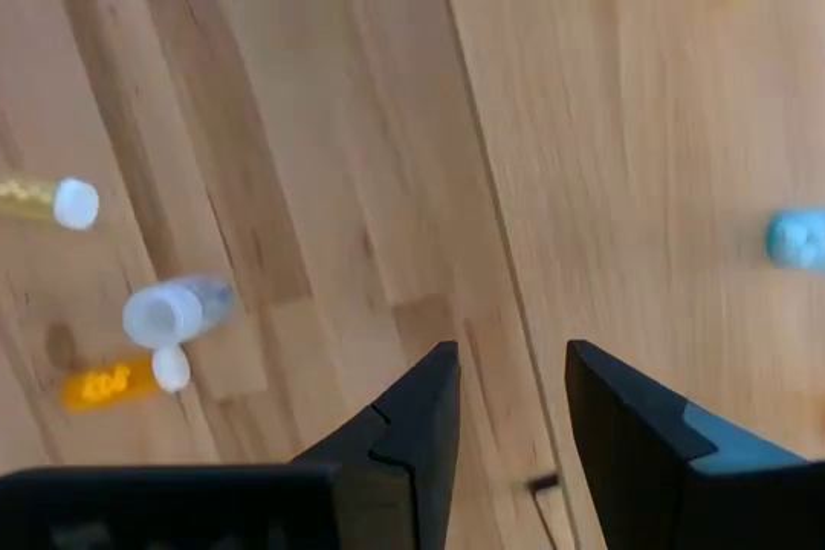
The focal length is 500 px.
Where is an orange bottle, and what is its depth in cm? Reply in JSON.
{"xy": [147, 375], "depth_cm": 30.3}
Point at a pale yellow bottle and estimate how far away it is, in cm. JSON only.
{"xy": [58, 200], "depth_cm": 27.1}
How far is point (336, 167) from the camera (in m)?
0.308
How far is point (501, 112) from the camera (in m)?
0.174
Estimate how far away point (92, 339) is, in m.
0.299
